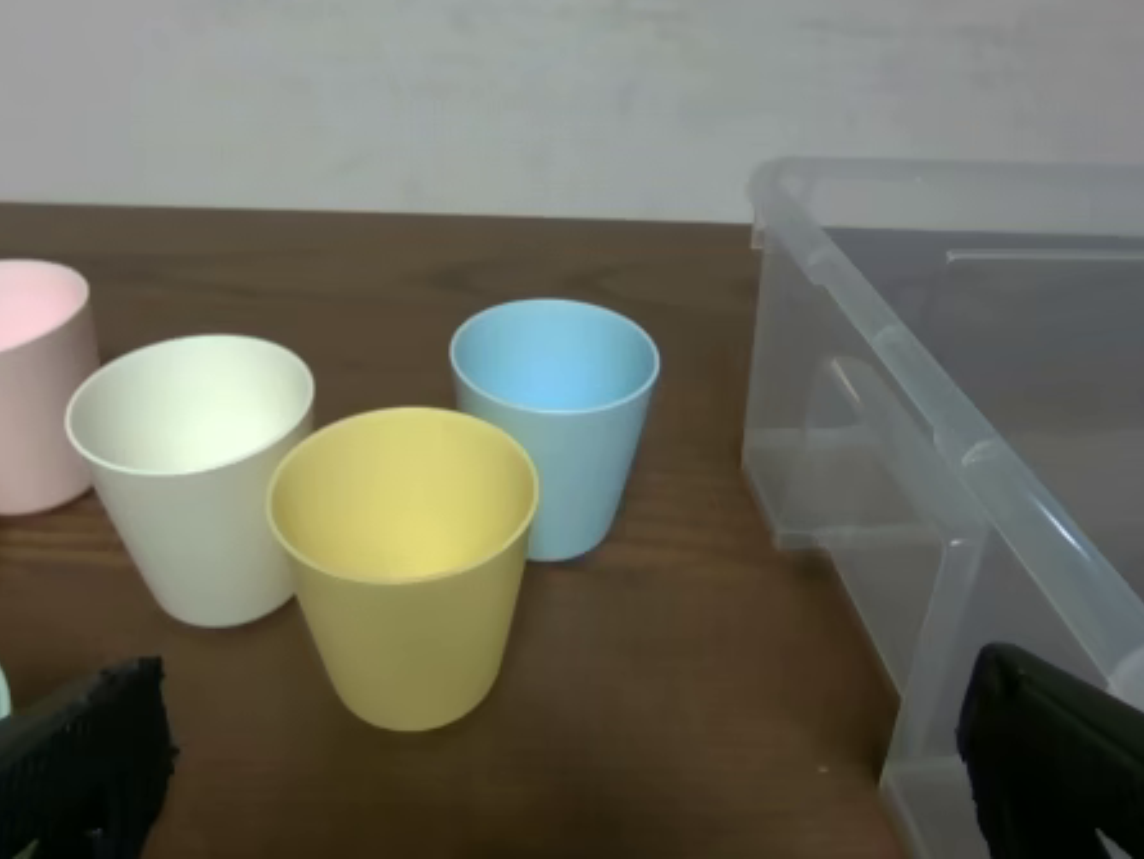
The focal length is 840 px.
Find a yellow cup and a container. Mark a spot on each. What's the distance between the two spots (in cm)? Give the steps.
Yellow cup: pixel (406, 552), depth ≈ 29.0 cm
Container: pixel (1058, 450), depth ≈ 40.1 cm
Gap across the image ≈ 29.7 cm
Depth gap = 40.1 − 29.0 = 11.1 cm
Total distance = √(gap across the image² + depth gap²) = √(29.7² + 11.1²) = 31.7 cm
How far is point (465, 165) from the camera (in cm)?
58.2
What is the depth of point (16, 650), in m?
0.287
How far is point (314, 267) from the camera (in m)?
0.529
